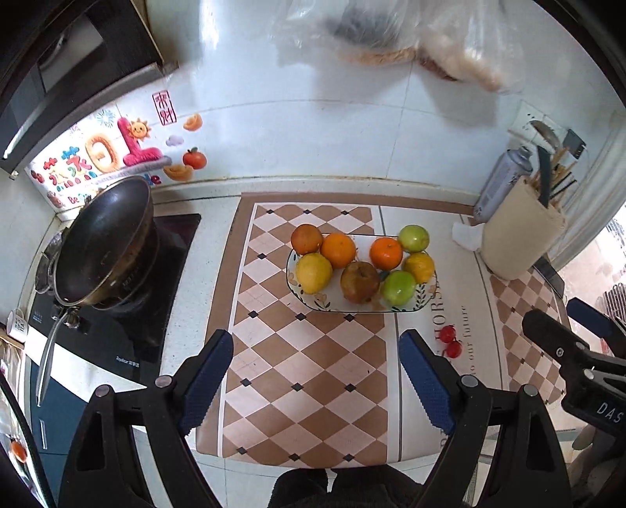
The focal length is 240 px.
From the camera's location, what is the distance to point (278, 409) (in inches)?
12.65

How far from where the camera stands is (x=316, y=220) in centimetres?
51.0

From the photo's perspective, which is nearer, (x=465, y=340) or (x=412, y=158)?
(x=465, y=340)

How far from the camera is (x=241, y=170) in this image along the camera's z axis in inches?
20.00

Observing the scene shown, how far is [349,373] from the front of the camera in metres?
0.353

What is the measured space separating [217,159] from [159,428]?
543mm

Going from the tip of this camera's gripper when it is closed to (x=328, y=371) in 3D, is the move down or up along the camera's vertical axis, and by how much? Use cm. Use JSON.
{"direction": "down", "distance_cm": 13.4}

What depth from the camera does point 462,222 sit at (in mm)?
517

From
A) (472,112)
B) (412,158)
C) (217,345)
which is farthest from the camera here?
(412,158)

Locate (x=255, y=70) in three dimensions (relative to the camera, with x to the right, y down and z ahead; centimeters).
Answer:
(-10.2, -33.6, 30.1)

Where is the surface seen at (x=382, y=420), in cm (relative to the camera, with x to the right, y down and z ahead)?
(10.7, 24.4, 31.0)

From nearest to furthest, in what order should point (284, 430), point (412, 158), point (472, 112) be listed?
point (284, 430) → point (472, 112) → point (412, 158)

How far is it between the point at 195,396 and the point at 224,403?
32.4 cm

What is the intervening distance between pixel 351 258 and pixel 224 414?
0.342 meters

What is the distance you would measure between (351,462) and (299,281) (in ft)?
1.058

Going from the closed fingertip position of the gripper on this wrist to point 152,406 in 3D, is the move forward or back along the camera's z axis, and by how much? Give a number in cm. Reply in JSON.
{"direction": "back", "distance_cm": 7.6}

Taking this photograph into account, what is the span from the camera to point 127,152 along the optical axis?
16.13 inches

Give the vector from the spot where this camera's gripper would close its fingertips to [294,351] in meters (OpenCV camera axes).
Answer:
(-0.033, 0.106, 0.241)

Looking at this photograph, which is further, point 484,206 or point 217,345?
point 484,206

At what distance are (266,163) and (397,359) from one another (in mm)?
475

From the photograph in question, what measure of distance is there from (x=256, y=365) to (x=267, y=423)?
99mm

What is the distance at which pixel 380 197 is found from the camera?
55.0 centimetres

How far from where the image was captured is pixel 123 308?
38.6cm

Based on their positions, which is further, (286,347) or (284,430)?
(286,347)

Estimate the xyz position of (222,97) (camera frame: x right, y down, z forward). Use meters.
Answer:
(-0.171, -0.314, 0.342)

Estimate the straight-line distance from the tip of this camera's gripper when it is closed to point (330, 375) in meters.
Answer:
0.262

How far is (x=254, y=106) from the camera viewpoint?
36.7 cm
